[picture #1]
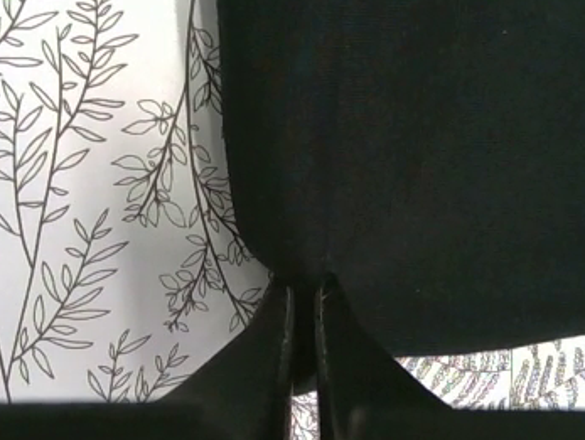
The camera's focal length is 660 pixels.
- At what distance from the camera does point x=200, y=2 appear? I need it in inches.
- ~5.0 inches
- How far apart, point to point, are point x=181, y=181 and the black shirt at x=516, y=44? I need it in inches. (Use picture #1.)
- ~3.2 inches
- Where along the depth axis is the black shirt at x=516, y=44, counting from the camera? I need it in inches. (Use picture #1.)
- ~5.8 inches
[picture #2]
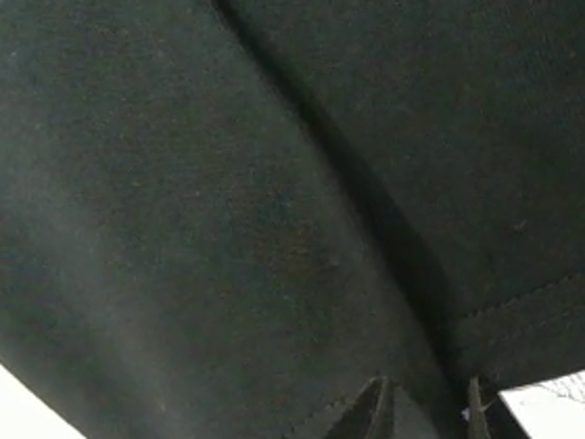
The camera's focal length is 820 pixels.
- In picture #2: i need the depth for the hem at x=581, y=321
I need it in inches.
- ~5.1 inches
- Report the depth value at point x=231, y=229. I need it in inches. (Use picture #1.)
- ~5.7 inches
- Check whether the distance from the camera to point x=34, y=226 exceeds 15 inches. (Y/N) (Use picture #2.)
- N
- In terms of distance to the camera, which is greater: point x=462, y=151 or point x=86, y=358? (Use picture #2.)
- Point x=86, y=358
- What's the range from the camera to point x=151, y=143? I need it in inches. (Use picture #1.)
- ~5.3 inches
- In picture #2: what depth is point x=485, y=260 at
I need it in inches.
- ~5.2 inches
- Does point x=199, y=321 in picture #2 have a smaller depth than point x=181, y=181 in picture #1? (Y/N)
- N
